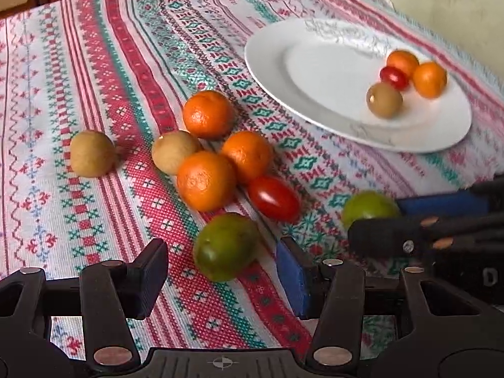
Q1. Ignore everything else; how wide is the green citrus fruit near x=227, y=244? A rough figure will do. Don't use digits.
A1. thirty-two millimetres

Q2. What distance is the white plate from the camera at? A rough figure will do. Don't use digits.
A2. three hundred fifteen millimetres

